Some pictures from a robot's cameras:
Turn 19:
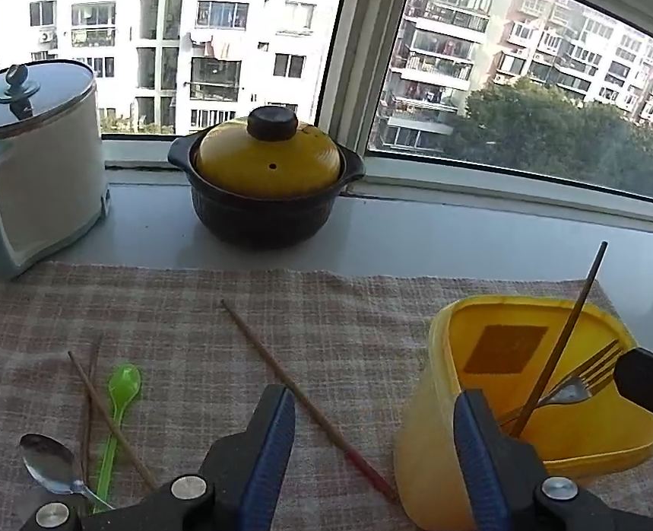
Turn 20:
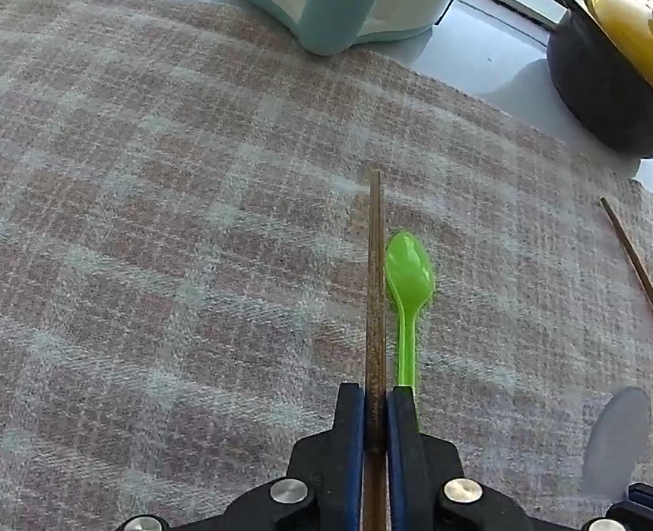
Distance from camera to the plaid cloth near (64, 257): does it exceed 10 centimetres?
Yes.
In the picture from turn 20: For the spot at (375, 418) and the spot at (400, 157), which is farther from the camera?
The spot at (400, 157).
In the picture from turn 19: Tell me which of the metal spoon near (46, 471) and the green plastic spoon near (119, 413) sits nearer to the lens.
The metal spoon.
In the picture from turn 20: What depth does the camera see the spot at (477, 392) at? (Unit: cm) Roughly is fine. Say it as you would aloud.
Twenty centimetres.
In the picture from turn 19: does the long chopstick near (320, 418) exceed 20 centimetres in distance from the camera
Yes.
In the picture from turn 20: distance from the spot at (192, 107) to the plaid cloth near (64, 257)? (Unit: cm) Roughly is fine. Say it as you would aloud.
Ten centimetres.
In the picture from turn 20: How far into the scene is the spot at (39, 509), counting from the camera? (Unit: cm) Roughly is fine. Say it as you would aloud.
Thirteen centimetres.
